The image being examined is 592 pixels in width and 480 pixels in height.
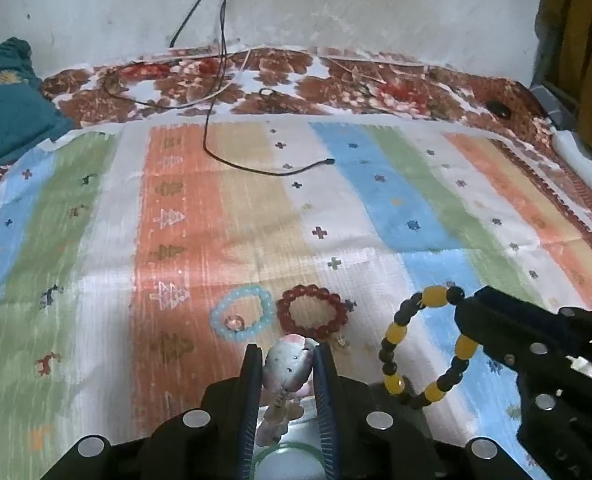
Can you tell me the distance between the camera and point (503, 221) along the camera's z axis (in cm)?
53.1

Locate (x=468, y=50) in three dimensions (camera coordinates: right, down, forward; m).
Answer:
(0.603, -0.683, 0.976)

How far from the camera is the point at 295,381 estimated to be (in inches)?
4.31

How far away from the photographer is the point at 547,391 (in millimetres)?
84

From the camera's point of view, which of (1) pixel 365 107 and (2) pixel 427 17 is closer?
(1) pixel 365 107

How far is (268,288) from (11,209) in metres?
0.440

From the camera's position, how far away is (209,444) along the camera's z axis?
0.066 m

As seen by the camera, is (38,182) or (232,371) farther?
(38,182)

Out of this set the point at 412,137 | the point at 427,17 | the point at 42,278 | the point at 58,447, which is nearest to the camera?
the point at 58,447

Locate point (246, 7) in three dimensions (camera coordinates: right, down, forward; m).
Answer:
(-0.129, -0.652, 0.795)

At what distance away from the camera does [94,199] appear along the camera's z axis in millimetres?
444

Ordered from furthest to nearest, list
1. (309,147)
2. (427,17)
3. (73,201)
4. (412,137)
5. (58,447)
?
(427,17) > (412,137) > (309,147) > (73,201) > (58,447)

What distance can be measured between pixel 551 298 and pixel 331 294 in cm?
35.0

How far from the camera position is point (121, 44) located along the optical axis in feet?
2.537

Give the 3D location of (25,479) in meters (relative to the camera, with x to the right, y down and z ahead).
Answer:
(-0.231, 0.197, 0.169)

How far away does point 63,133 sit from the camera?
1.887 ft

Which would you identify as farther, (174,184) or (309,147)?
(309,147)

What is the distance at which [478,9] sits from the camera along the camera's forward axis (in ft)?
2.830

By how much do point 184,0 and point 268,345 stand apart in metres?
0.909

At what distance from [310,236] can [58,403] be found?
34.3 cm

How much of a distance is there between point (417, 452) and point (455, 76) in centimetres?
123.1

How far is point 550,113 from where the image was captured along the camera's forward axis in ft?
3.115

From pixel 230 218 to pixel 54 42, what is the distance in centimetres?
85.7
